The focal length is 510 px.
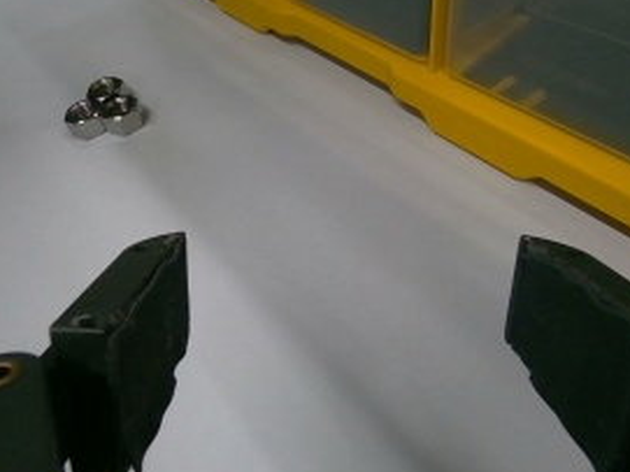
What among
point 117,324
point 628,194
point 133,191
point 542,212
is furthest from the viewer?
point 133,191

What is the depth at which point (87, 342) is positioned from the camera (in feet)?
0.216

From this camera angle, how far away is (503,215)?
211mm

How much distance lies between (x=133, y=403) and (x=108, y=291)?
0.056 ft

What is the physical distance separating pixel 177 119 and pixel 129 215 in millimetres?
69

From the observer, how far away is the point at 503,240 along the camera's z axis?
20.4cm

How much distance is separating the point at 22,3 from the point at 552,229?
17.15 inches

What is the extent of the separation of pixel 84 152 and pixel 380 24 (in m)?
0.173

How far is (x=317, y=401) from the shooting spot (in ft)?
0.576

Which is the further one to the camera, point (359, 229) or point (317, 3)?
point (317, 3)

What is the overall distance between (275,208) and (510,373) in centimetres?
11.8

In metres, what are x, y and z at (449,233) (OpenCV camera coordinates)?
(0.055, -0.001, 0.209)

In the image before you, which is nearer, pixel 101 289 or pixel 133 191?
pixel 101 289

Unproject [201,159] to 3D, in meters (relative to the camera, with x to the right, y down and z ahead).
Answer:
(-0.059, -0.040, 0.259)

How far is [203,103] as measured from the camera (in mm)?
287

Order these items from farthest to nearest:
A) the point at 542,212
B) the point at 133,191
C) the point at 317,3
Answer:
the point at 317,3
the point at 133,191
the point at 542,212

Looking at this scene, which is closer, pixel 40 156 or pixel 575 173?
pixel 575 173

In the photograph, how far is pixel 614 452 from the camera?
0.073m

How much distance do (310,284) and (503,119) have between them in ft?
0.351

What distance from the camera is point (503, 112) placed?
0.216m

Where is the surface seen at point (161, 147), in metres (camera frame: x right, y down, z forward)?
(-0.083, -0.048, 0.269)

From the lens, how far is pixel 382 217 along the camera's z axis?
8.65 inches

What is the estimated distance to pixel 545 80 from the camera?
0.654 ft
